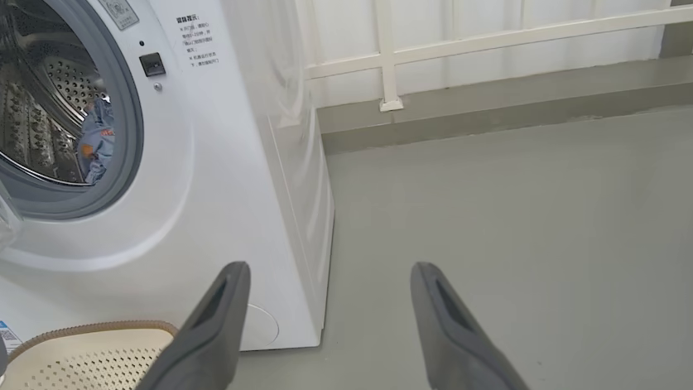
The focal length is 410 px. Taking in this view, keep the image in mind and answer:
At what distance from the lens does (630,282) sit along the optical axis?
63.0 cm

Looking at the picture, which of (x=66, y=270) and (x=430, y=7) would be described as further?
(x=430, y=7)

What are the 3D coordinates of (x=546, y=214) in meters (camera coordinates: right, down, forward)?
(0.382, 0.038, 0.802)

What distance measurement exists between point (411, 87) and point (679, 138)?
655 millimetres

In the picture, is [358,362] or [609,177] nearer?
[358,362]

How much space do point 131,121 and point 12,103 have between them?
15.13 inches

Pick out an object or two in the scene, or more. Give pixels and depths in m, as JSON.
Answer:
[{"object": "drum", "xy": [28, 93], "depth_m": 0.658}]

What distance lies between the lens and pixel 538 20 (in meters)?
1.112

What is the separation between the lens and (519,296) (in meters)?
0.639

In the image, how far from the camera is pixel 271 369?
0.588 m

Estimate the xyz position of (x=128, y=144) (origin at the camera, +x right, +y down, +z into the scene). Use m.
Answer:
(-0.245, -0.057, 0.440)

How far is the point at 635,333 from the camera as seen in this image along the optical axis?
21.86 inches

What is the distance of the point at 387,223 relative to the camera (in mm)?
860

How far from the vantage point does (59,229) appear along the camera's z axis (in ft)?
1.664

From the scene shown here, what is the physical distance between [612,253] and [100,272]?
2.574ft

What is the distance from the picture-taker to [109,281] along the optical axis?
20.77 inches

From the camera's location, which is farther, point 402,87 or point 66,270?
point 402,87

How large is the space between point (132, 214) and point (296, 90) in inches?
11.23
